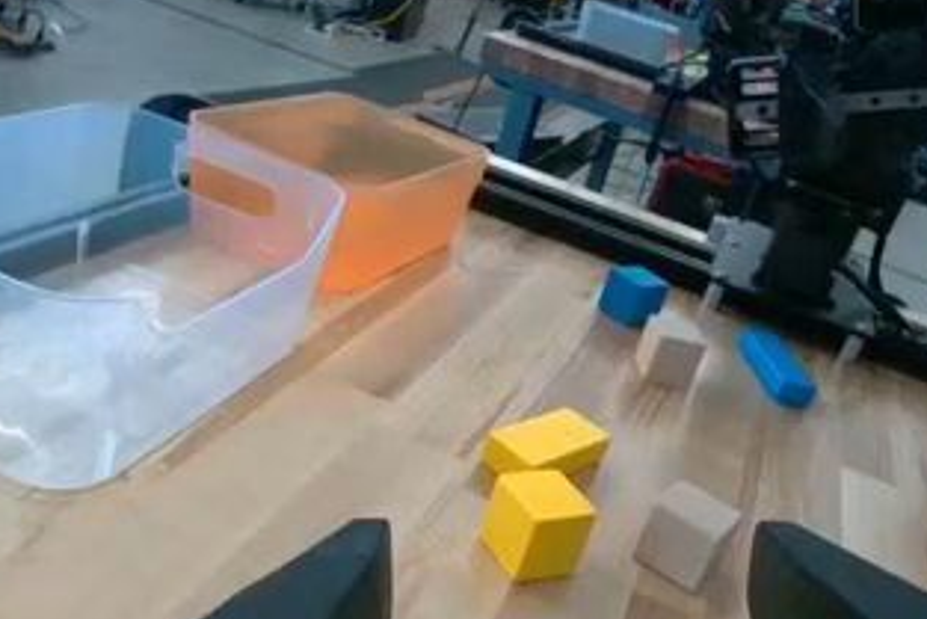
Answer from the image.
Who is nearer to the camera, the blue block at [780, 374] or the tan cube at [688, 525]?
The tan cube.
How far should the jaws open to grab the tan cube at [688, 525]?
Approx. 2.9 cm.
What's the distance to the small blue cube at [635, 288] from the camera position?
Approx. 62.8 cm.
